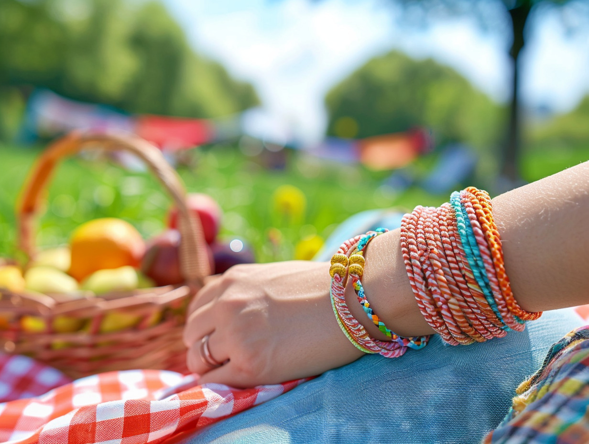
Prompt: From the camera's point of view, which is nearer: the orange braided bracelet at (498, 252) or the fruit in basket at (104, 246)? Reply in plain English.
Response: I'd say the orange braided bracelet.

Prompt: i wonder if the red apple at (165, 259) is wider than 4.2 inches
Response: No.

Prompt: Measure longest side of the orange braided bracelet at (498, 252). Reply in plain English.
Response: I make the orange braided bracelet at (498, 252) about 2.9 inches.

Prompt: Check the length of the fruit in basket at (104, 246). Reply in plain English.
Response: I'd say 2.8 inches.

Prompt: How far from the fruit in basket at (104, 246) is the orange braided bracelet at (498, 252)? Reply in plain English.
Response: Roughly 15.8 inches in a straight line.

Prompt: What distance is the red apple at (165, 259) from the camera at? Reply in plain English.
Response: The depth is 22.6 inches.

